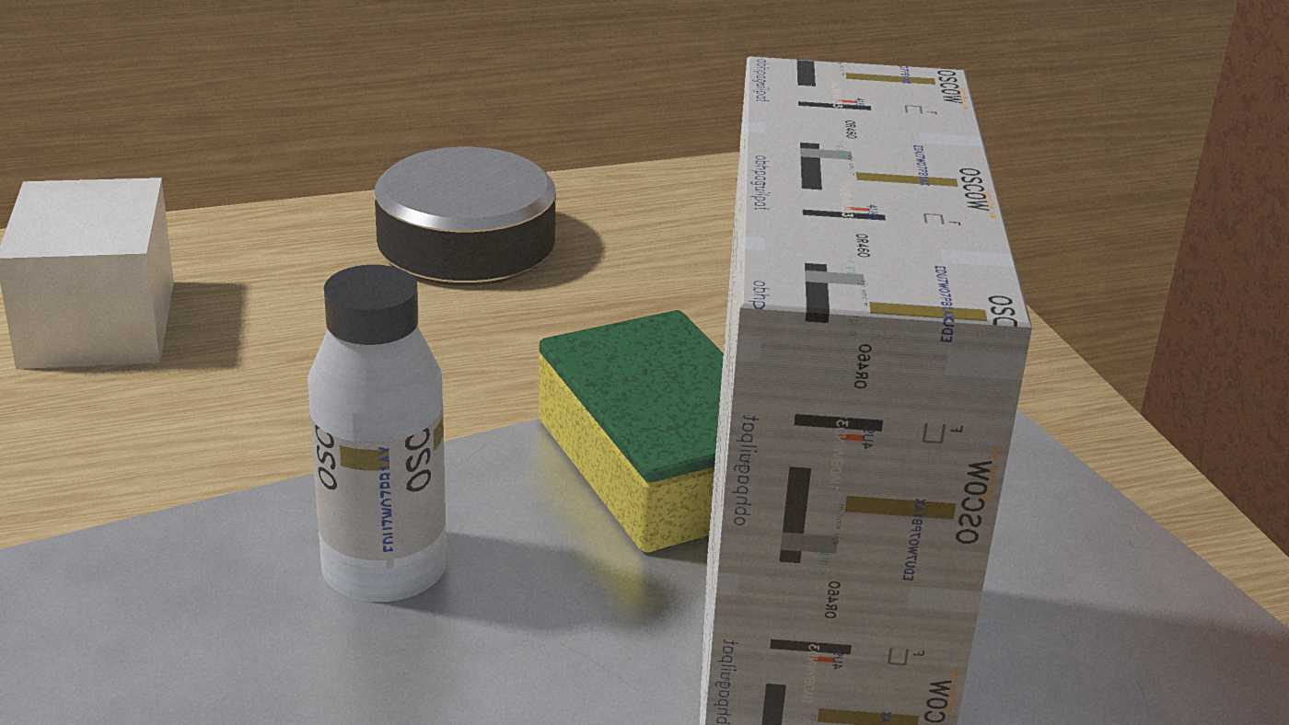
**Question:** Looking at this photo, what's the depth of the box near (858,399) in centimetres?
**Answer:** roughly 39.3 centimeters

**Question:** how far is the box near (858,399) from the can near (465,215) in real life
[centimetres]
**Answer:** roughly 40.2 centimeters

**Question:** For the log: distance between pixel (1092,94) and the block near (87,273) in centimetres?
**Answer:** roughly 286.1 centimeters

